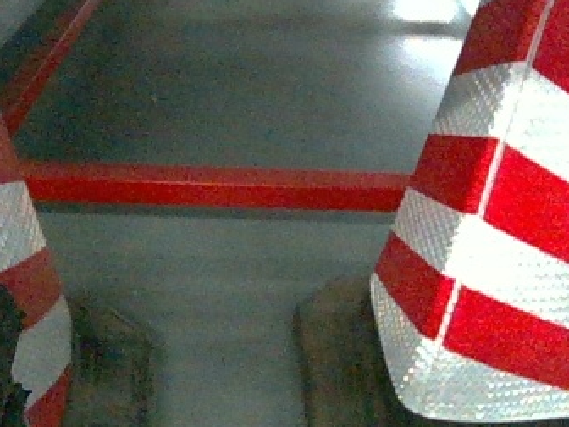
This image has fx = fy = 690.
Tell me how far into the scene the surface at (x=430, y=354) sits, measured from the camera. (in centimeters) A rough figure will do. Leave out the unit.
63
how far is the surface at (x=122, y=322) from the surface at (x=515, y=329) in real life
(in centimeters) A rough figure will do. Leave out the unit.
42
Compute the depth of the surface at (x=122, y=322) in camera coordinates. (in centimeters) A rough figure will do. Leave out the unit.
78
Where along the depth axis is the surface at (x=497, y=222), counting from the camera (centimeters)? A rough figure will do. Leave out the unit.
56
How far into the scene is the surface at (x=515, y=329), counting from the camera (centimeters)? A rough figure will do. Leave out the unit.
61
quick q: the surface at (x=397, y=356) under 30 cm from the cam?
no
